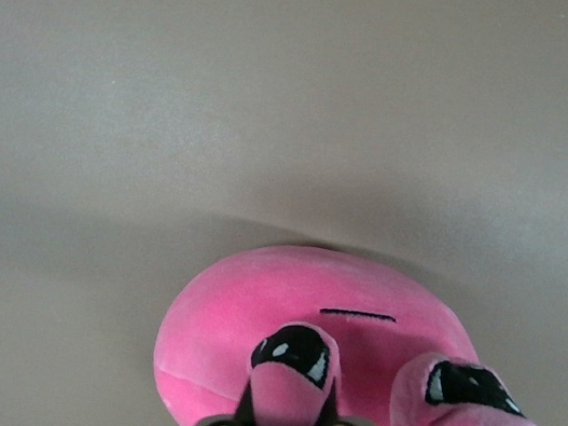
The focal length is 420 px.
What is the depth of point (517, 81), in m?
0.29
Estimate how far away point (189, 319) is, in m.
0.21
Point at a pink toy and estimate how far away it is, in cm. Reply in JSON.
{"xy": [374, 333], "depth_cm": 18.8}
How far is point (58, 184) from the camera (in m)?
0.28
